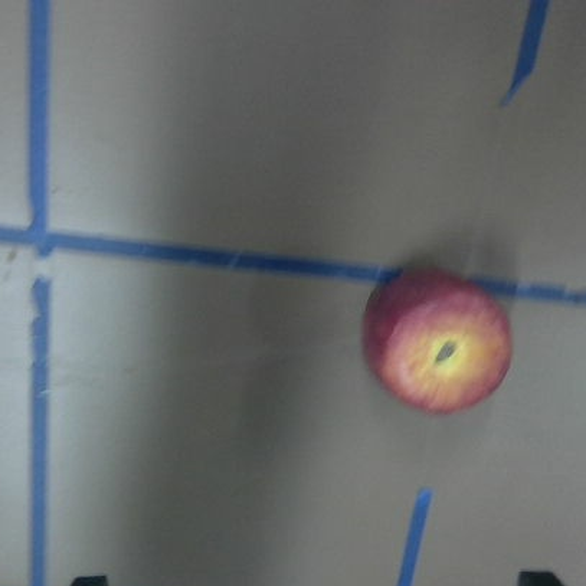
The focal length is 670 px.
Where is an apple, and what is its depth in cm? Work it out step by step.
Position in the image: (436, 339)
Endpoints: (381, 285), (490, 394)
Size in pixels = sqrt((490 - 381)^2 + (394 - 285)^2) = 154 px
Actual size ≈ 9.3 cm
Depth = focal length * actual size / size in pixels = 670 * 9.3 / 154 = 40.5 cm
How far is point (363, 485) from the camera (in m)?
0.50
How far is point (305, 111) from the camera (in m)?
0.40
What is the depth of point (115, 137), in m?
0.41
